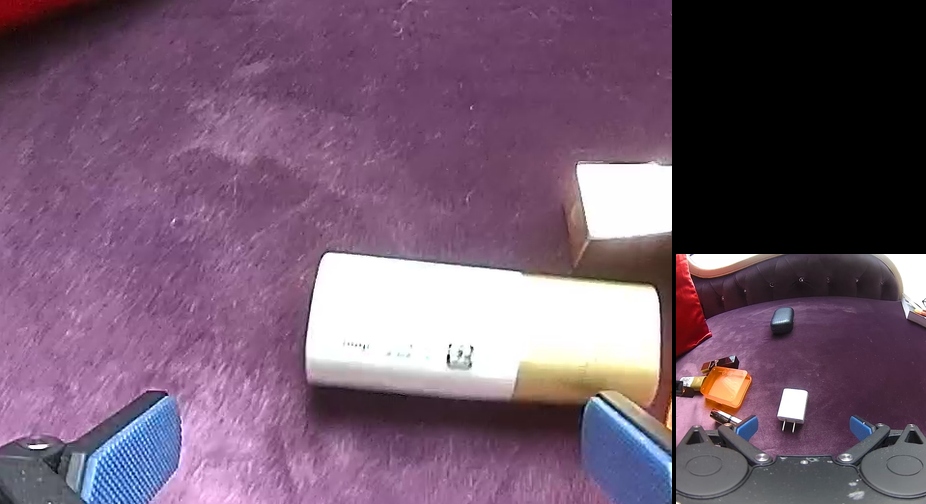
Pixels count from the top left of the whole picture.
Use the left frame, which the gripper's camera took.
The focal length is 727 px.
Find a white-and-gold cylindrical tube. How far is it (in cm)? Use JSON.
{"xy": [480, 345], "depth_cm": 15.4}
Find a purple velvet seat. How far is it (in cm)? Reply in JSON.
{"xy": [475, 12], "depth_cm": 21.9}
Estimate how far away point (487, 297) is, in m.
0.158
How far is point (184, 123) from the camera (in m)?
0.203
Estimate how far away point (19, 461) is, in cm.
8.9
